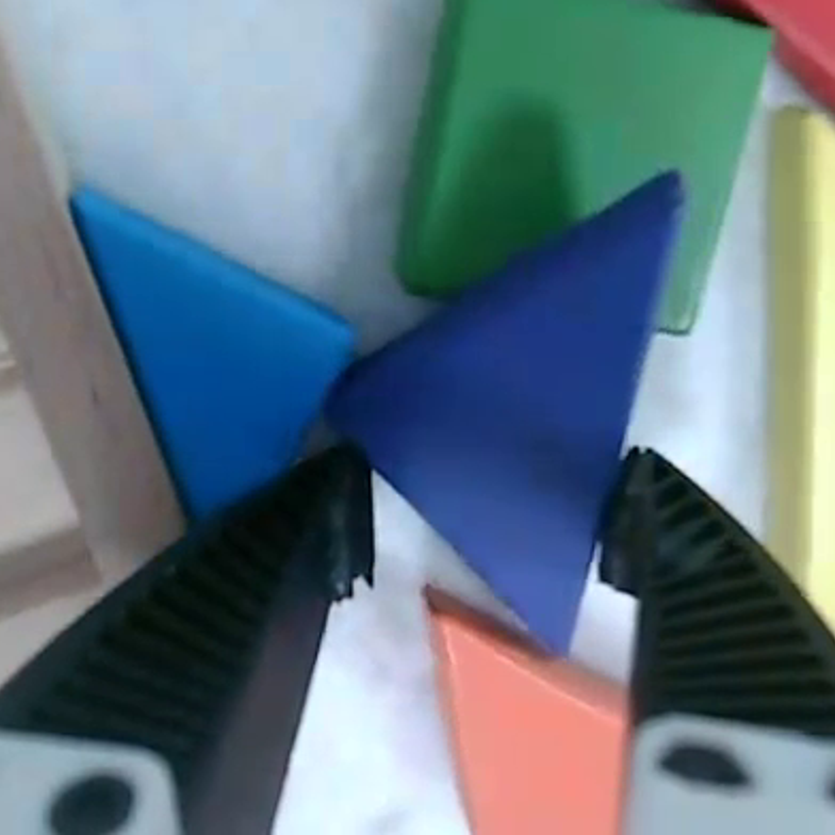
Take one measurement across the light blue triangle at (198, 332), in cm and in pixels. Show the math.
True span ≈ 2.1 cm
Edges: (128, 359), (301, 294)
Apparent span = √((301 − 128)² + (359 − 294)²) = 185 px
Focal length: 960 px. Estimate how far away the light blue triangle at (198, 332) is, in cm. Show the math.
Depth = focal length × true span / apparent span = 960 × 2.1 / 185 = 10.9 cm
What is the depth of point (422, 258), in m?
0.108
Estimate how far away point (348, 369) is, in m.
0.114
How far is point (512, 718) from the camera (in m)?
0.127
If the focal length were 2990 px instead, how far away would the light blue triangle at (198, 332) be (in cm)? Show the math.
Depth = focal length × true span / apparent span = 2990 × 2.1 / 185 = 33.9 cm
